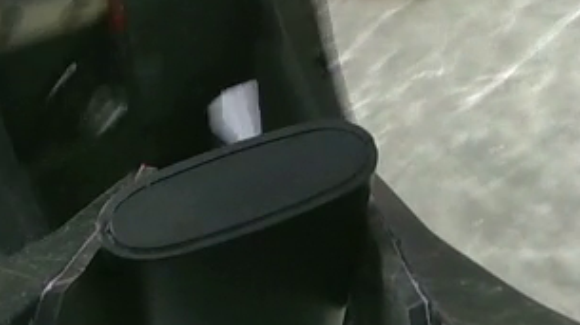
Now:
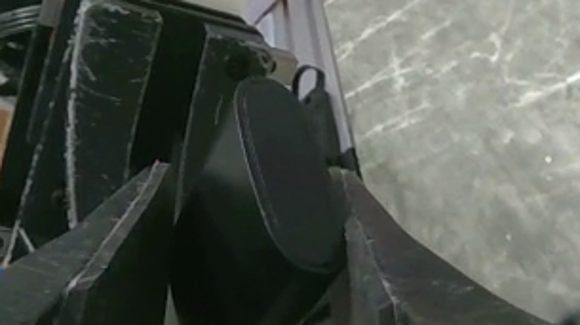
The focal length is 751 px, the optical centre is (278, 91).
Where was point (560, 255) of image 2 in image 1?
[523, 226]
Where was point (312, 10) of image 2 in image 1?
hidden
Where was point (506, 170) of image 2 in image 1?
[466, 165]
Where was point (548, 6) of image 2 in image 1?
[475, 18]
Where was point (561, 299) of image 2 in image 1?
[532, 262]
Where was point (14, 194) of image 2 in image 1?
moved
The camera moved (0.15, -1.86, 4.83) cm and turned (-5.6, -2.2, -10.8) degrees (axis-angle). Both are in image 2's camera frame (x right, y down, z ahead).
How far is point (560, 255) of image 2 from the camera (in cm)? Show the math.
Same point in image 1: (523, 226)
Lens distortion: small
Corrected for the turn = (523, 226) rotated by (5.6, 2.2, 10.8) degrees = (528, 199)
Parallax in y = 199 - 255 = -56 px
Pixels from centre = 199 - 91 = 108 px
Depth = (focal length * move down - pixels from centre * move ahead) / parallax = (751 * (-1.86) - 108 * 4.83) / (-56) = (-1396.86 - 521.64) / (-56) = -1918.5 / (-56) = 34.3 cm
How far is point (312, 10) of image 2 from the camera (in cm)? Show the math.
Same point in image 1: hidden, so can't triangulate
Depth ~ 69.5 cm
